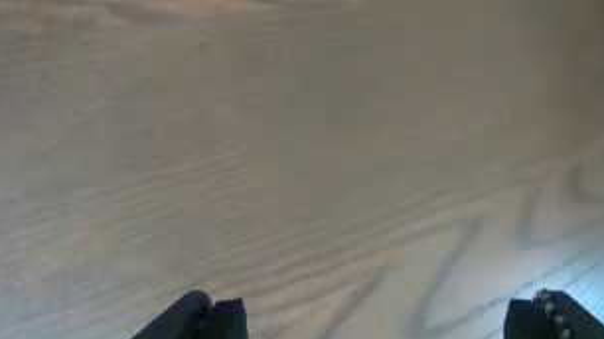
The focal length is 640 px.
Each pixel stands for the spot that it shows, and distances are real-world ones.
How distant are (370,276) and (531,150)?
214 millimetres

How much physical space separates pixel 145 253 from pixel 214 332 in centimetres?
25.7

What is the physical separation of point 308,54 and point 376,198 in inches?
4.08

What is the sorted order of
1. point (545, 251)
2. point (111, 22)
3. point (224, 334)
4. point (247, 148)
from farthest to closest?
point (545, 251)
point (247, 148)
point (111, 22)
point (224, 334)

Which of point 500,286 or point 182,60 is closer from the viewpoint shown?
point 182,60

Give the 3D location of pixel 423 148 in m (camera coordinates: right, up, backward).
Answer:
(0.088, 0.015, -0.457)

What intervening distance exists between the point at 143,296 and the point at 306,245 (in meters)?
0.100

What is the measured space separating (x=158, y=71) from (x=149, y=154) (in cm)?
4.5

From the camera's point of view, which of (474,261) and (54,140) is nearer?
(54,140)

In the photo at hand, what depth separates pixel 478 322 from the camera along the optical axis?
1.520 ft

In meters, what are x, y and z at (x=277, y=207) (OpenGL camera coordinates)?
(-0.013, -0.021, -0.378)

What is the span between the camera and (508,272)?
1.612 feet

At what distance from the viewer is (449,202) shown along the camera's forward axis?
46.4 centimetres

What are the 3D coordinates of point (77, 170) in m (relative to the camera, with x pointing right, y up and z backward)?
(-0.104, 0.000, -0.317)

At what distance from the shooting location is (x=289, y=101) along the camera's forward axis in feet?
1.294

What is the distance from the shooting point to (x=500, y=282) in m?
0.485

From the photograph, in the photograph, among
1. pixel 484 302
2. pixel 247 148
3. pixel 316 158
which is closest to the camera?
pixel 247 148

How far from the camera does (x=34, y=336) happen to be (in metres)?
0.298

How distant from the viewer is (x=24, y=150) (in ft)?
1.000

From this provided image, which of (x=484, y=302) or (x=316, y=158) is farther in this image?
(x=484, y=302)

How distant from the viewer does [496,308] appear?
47.7 centimetres

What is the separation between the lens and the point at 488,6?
0.534m

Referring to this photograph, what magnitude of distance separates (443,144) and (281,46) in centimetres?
15.1
